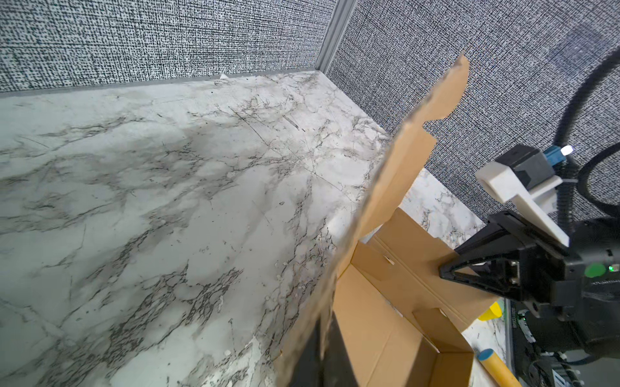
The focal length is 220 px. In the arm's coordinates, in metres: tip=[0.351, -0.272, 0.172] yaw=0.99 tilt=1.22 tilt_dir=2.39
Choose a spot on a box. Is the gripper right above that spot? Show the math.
Box: pixel (403, 312)
Where the gripper would land: (244, 366)
Error right in the image ≈ 0.201 m
Error up in the image ≈ 0.062 m
Image right, in the arm's axes = (cos(yaw), sin(yaw)) = (cos(0.99), sin(0.99)) = (0.549, 0.836)
Image up, in the arm's axes = (-sin(yaw), cos(yaw)) = (-0.836, 0.549)
Move = error right * image right + error up * image up = 0.201 * (0.549, 0.836) + 0.062 * (-0.836, 0.549) = (0.059, 0.202) m
Target = tip + move = (0.351, -0.272) + (0.059, 0.202) = (0.410, -0.070) m
Length of the move = sqrt(0.059^2 + 0.202^2) = 0.210 m
Lined up (within 0.02 m)? 0.210 >= 0.02, so no
